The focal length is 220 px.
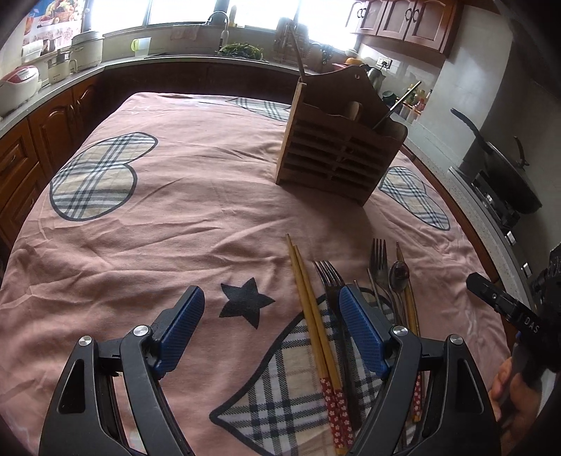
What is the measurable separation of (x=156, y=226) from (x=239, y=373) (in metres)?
0.154

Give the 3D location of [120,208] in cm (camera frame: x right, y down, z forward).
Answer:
(-16.6, -2.4, 19.8)

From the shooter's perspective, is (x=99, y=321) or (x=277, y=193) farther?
(x=277, y=193)

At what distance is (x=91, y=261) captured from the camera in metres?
0.150

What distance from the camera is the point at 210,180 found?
0.257 metres

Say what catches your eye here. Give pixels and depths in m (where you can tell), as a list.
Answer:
- stove (494, 198)
- sink (190, 56): 0.917 m
- wooden utensil holder (337, 154): 0.253 m
- thin stick (300, 62): 0.213 m

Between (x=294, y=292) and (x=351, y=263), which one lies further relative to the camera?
(x=351, y=263)

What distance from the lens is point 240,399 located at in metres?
0.119

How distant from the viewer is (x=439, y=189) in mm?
463

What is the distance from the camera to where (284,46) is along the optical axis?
117.7 cm

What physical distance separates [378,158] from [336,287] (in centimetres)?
17.7

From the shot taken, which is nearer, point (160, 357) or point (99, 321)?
point (160, 357)

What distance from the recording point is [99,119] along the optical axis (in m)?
0.992

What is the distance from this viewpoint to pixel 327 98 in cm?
24.5

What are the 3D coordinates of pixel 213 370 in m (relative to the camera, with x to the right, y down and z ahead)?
(-0.041, 0.102, 0.129)

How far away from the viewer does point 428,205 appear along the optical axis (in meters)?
0.367

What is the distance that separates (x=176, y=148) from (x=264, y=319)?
274 mm

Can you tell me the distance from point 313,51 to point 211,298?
1837 millimetres
